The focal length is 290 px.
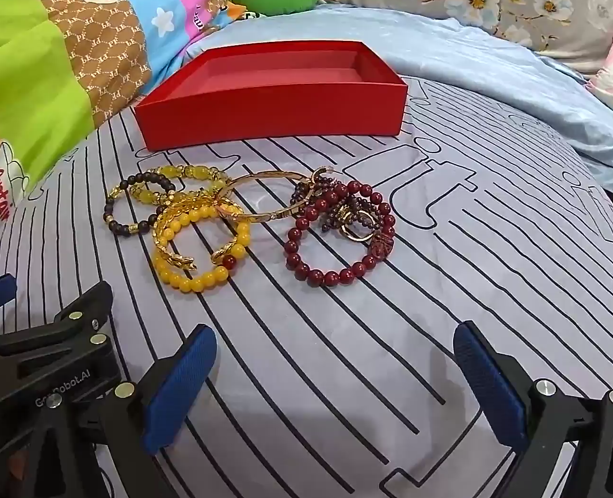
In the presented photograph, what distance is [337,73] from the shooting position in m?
0.375

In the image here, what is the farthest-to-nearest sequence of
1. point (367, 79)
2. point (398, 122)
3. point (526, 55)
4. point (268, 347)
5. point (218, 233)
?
point (526, 55) > point (367, 79) > point (398, 122) > point (218, 233) > point (268, 347)

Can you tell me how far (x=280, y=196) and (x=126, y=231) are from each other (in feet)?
0.364

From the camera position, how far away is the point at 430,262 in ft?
0.510

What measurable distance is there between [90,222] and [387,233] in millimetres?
222

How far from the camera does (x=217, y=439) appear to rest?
3.97 inches

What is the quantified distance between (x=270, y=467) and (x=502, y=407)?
3.46 inches

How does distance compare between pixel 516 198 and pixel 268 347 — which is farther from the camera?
pixel 516 198

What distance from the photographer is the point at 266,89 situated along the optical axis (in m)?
0.208

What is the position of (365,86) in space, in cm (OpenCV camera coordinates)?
(4.4, -13.0, 20.7)

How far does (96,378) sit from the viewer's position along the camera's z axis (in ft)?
0.285

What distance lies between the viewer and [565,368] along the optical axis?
103 millimetres

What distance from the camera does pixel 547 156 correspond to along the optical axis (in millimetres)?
242

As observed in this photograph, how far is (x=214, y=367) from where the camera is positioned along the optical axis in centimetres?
12.3

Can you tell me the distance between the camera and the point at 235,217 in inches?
6.51

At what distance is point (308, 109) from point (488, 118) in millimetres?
244

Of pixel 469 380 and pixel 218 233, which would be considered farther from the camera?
pixel 218 233

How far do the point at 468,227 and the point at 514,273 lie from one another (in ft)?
0.142

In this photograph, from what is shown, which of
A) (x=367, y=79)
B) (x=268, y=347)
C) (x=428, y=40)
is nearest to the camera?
(x=268, y=347)

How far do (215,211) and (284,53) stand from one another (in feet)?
1.098

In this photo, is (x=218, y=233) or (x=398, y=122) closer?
(x=218, y=233)

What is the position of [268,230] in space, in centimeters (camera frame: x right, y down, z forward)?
(-2.3, -1.1, 17.6)

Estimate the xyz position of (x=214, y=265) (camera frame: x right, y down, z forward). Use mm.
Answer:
(-52, 9, 160)
